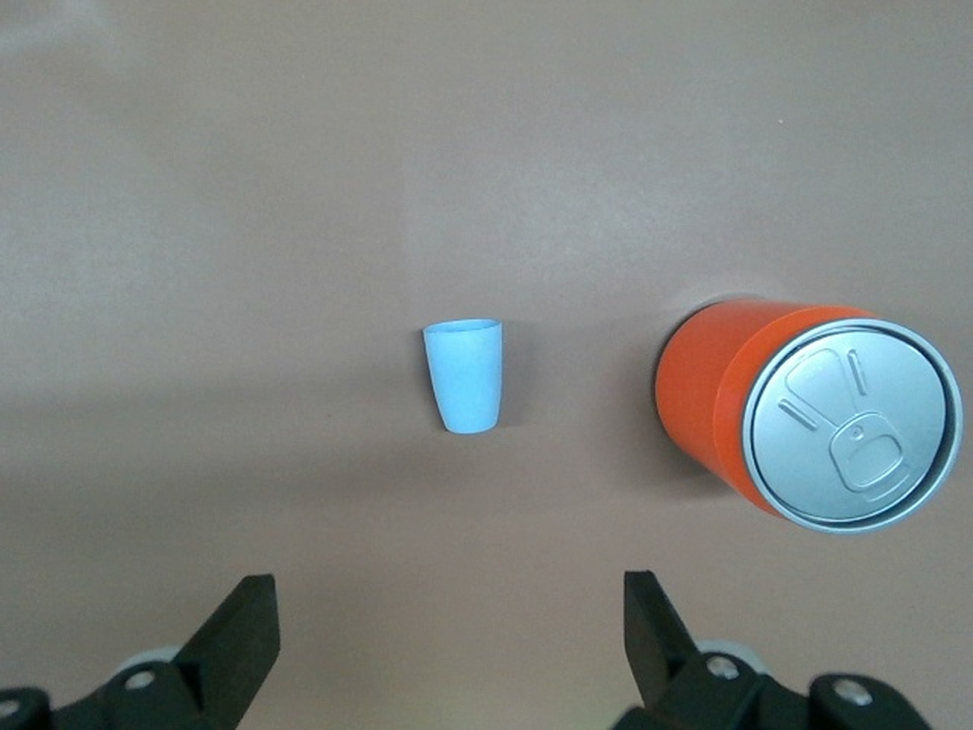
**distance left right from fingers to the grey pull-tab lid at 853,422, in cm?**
29.0 to the right

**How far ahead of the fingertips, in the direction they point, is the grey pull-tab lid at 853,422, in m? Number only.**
0.278

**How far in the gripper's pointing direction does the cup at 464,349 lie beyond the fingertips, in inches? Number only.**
16.0

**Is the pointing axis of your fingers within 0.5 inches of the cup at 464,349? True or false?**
False

